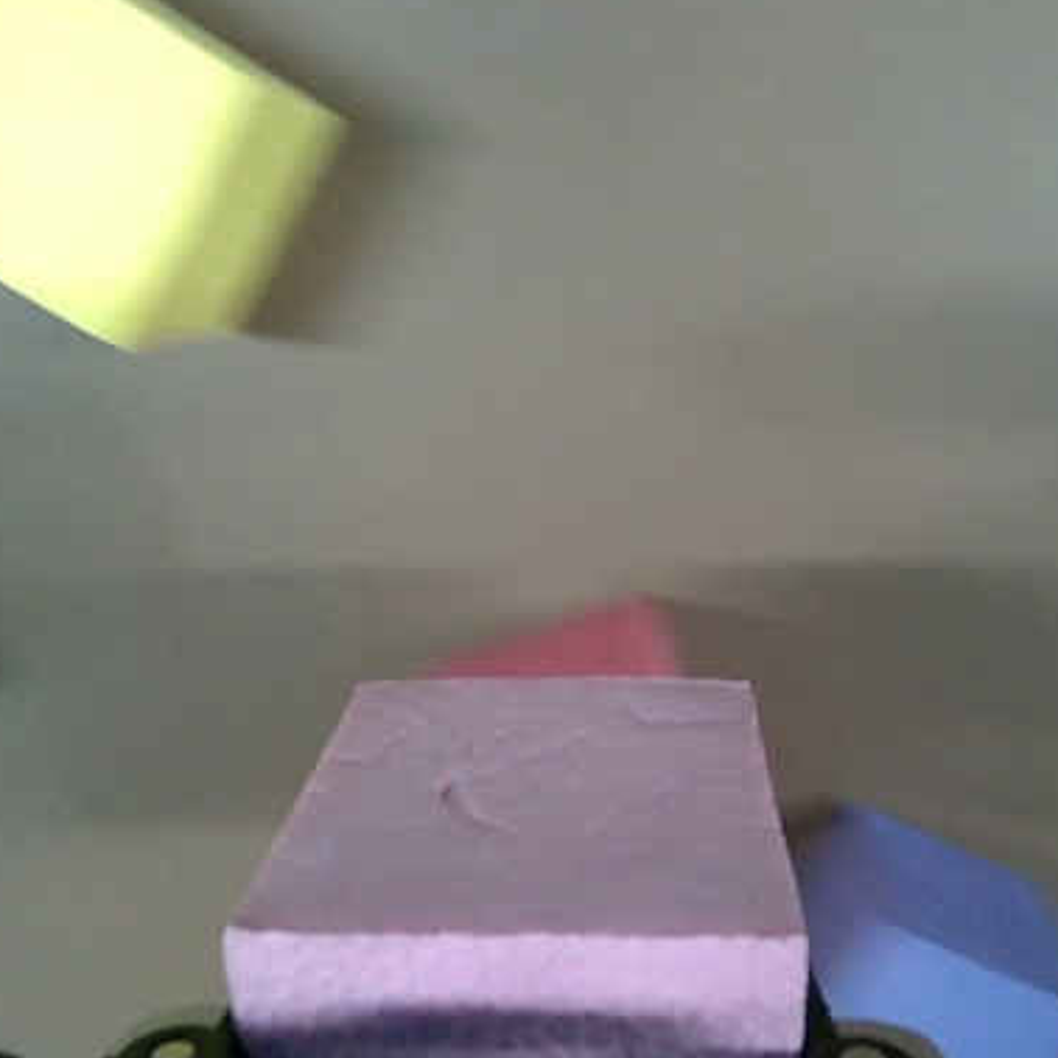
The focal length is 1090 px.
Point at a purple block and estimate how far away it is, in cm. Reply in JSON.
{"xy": [516, 944], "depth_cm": 11.6}
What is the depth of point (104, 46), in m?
0.202
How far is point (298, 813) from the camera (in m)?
0.137
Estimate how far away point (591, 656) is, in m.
0.277
